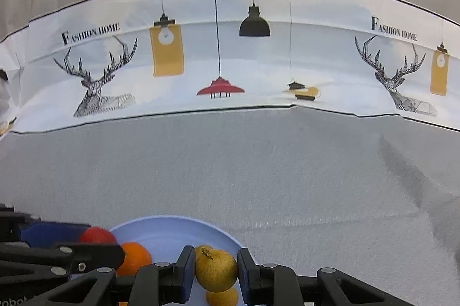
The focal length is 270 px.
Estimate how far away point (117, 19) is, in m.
0.406
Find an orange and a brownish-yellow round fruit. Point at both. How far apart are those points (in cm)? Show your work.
Orange: at (138, 256), depth: about 23.0 cm
Brownish-yellow round fruit: at (216, 266), depth: about 13.0 cm
Offset in the image plane: about 7.5 cm
Depth offset = 23.0 - 13.0 = 10.0 cm
Total distance = sqrt(offset in the image plane^2 + depth offset^2) = sqrt(7.5^2 + 10.0^2) = 12.5 cm
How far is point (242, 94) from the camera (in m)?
0.420
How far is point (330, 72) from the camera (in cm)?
45.1
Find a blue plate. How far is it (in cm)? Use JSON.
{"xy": [163, 234], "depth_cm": 26.0}
